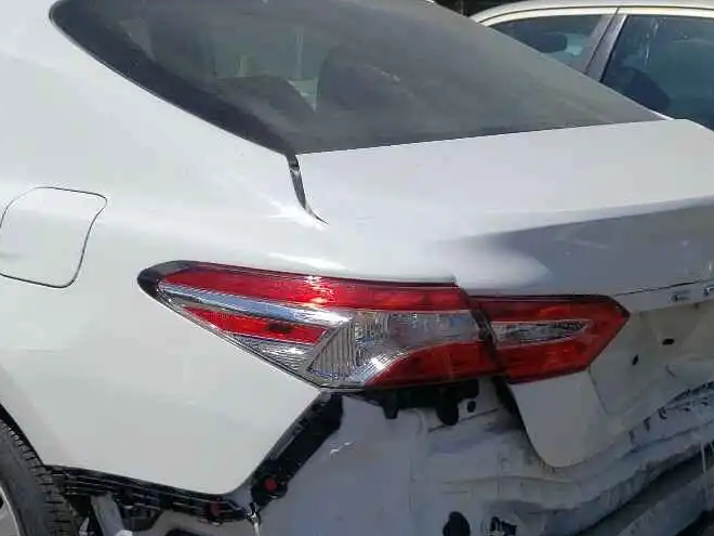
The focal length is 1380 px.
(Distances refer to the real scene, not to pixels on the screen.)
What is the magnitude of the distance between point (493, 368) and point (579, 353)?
0.20 meters

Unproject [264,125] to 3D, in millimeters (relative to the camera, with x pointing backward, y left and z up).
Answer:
(-2715, 182, 275)

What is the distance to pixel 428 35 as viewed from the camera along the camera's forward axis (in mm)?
3642

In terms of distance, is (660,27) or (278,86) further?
(660,27)

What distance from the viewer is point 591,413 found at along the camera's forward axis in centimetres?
254

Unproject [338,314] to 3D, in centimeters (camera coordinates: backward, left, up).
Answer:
(-230, 3, -8)

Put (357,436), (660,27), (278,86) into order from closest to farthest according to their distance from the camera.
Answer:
(357,436) < (278,86) < (660,27)

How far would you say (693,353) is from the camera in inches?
112

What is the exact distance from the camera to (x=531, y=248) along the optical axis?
2.41m

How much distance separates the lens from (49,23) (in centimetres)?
301

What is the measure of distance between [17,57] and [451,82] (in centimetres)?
99

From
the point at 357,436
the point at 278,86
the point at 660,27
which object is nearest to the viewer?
the point at 357,436

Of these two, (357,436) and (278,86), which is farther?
(278,86)

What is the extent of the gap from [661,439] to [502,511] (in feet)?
1.79

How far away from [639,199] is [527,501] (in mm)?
613

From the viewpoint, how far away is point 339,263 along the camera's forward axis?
2332 mm

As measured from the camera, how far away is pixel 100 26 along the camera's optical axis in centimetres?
301

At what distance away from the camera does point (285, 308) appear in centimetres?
234

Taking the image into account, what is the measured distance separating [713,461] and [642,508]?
0.34 metres

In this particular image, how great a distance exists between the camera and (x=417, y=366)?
2289 mm

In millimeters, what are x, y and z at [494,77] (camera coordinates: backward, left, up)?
(-3438, -327, 454)

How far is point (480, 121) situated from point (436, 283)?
817 millimetres
